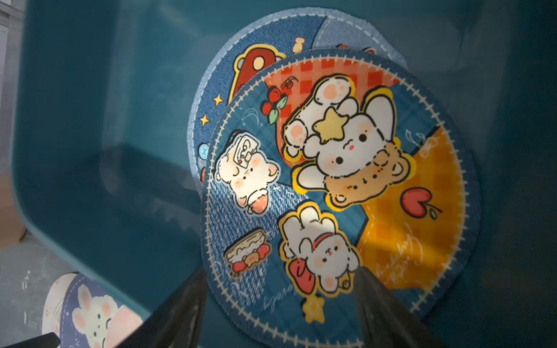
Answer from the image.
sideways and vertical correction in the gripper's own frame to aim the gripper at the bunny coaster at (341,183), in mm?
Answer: Right by 41 mm, up by 23 mm
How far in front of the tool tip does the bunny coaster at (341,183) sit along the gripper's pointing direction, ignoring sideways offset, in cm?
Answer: Roughly 5.1 cm
